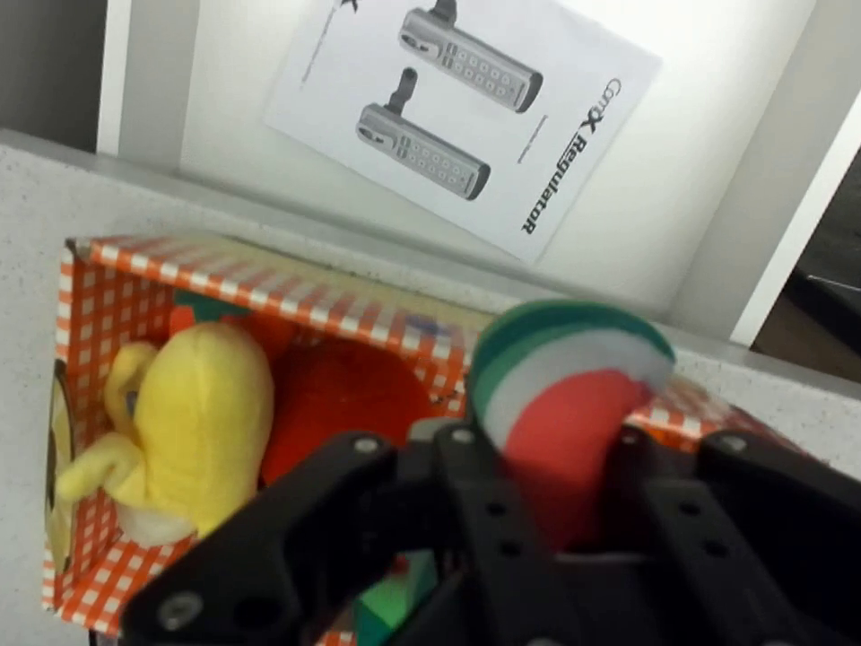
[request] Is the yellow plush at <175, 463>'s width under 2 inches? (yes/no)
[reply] no
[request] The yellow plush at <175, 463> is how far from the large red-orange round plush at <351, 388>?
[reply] 3.0 inches
